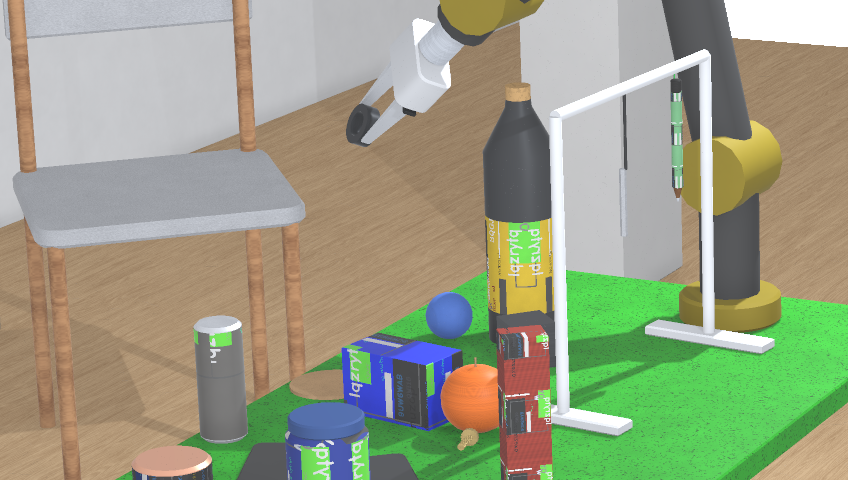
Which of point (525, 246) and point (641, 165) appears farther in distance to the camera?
point (641, 165)

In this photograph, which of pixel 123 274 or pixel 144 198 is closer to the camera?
pixel 144 198

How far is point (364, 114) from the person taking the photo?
13.375 ft

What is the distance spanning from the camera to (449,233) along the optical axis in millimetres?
6617

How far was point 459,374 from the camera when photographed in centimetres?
349.9

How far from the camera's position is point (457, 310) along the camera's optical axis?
150.21 inches

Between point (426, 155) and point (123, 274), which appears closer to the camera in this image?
point (123, 274)

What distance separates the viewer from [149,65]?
717.4 cm

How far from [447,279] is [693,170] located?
2.528 m

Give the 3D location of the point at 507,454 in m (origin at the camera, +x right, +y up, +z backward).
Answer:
(0.086, -0.220, -3.273)

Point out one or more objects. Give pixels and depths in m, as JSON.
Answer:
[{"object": "coaster", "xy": [319, 385], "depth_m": 3.684}]

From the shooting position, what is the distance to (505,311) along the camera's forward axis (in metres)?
3.796

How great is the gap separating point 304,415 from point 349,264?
320.3 cm

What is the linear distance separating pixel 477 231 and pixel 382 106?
3.743 feet

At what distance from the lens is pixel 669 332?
3.809m

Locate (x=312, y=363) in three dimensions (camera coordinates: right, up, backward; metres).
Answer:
(-0.204, -0.226, -5.829)

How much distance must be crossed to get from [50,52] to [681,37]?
3.290m

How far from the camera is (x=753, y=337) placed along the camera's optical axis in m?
3.767
